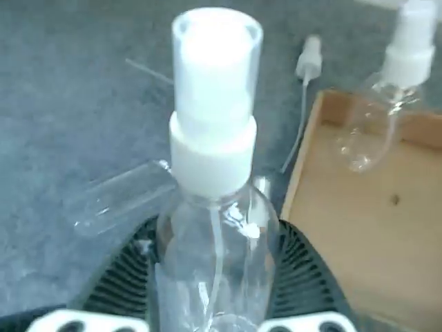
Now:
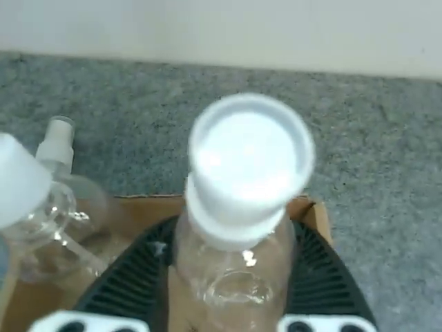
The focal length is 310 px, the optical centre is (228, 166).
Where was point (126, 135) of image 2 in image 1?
[357, 60]
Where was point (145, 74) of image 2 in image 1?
[377, 14]
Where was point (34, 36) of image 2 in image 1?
out of view
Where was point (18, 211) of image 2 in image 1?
[422, 78]
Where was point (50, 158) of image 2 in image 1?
[312, 63]
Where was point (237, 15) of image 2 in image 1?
out of view
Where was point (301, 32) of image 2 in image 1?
out of view
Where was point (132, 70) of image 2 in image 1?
[366, 9]
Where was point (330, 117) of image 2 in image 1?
out of view
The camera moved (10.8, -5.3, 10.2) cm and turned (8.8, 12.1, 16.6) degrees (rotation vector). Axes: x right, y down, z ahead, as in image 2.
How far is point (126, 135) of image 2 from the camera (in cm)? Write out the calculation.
Same point in image 1: (357, 60)
Lens distortion: small
Without the rotation = (357, 60) rotated by (-8.8, -12.1, -16.6) degrees = (257, 94)
Disparity in x = 257 - 126 = 131 px
Pixels from centre = 257 - 228 = 29 px
Depth = (focal length · move right - pixels from centre · move ahead) / disparity = (310 · 10.8 - 29 · 10.2) / 131 = (3348 - 295.8) / 131 = 3052.2 / 131 = 23.3 cm
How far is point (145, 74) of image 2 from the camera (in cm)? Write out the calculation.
Same point in image 1: (377, 14)
Lens distortion: small
Without the rotation = (377, 14) rotated by (-8.8, -12.1, -16.6) degrees = (261, 53)
Disparity in x = 261 - 145 = 116 px
Pixels from centre = 261 - 228 = 33 px
Depth = (focal length · move right - pixels from centre · move ahead) / disparity = (310 · 10.8 - 33 · 10.2) / 116 = (3348 - 336.6) / 116 = 3011.4 / 116 = 26.0 cm
